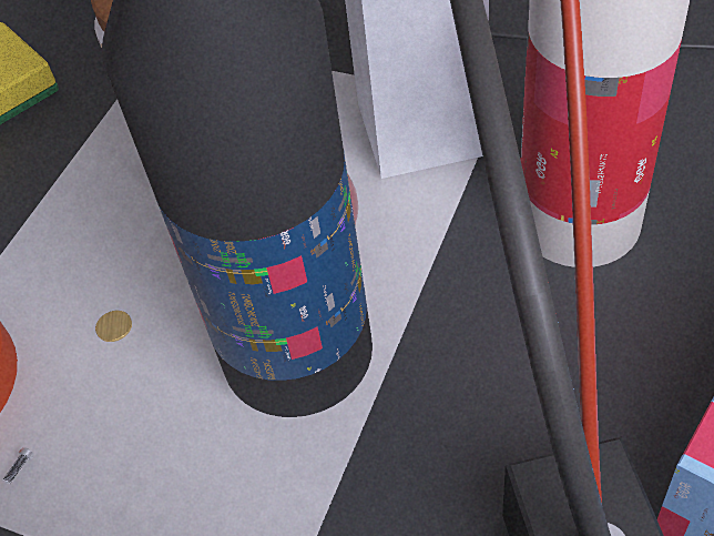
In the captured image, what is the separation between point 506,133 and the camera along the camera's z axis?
0.297 m

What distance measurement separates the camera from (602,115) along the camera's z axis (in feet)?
1.598

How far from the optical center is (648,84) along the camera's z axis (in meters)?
0.476

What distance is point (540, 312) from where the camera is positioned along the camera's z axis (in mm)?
290

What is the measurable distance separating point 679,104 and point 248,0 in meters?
0.404

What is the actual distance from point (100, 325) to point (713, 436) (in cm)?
35.3

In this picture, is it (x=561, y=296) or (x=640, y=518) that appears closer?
(x=640, y=518)

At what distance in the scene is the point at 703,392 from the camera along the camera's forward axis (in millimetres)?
528

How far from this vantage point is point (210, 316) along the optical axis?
48.5 cm

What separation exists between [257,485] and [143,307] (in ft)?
0.470

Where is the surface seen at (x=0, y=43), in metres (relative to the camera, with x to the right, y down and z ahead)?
(-0.263, -0.166, 0.726)

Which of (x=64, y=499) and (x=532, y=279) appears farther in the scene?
(x=64, y=499)

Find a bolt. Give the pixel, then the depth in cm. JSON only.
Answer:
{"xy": [18, 464], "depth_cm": 53.3}

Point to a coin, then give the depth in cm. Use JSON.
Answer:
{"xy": [113, 325], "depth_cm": 58.9}

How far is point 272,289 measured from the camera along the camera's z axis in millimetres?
447

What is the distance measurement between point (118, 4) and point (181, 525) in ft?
0.899

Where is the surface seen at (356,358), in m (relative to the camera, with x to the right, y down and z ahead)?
(0.000, 0.049, 0.532)

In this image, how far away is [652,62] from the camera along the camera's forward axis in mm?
465

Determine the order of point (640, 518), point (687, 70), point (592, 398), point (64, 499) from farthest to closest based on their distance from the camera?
point (687, 70) > point (64, 499) > point (640, 518) > point (592, 398)
